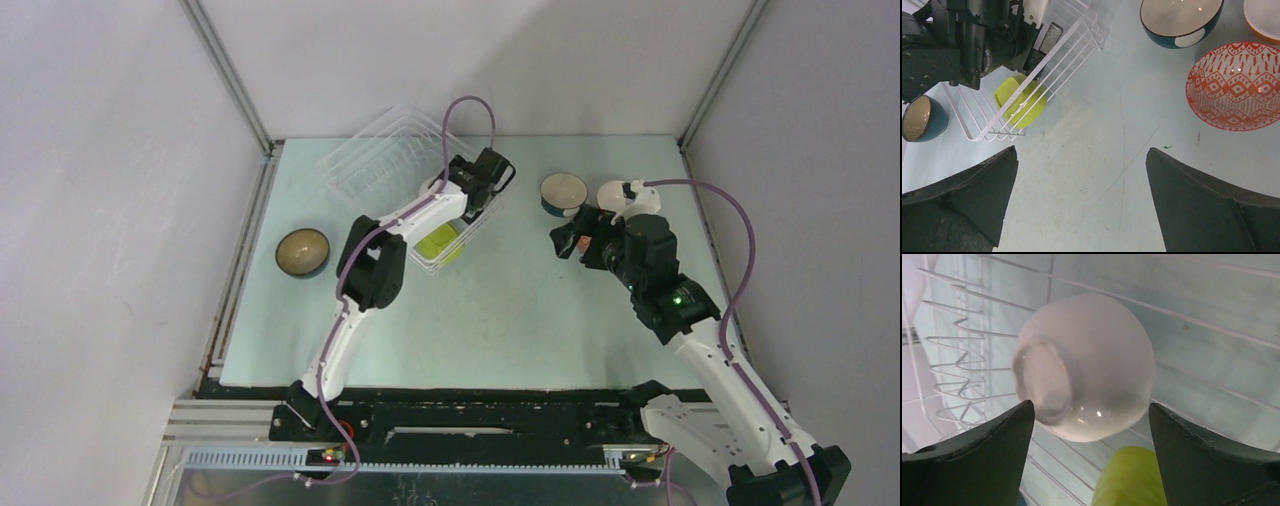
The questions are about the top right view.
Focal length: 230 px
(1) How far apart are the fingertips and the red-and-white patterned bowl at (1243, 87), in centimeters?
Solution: 27.9 centimeters
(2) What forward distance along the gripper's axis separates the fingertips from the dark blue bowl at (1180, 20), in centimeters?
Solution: 28.8 centimeters
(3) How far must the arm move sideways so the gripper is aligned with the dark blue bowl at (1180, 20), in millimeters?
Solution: right 163 millimeters
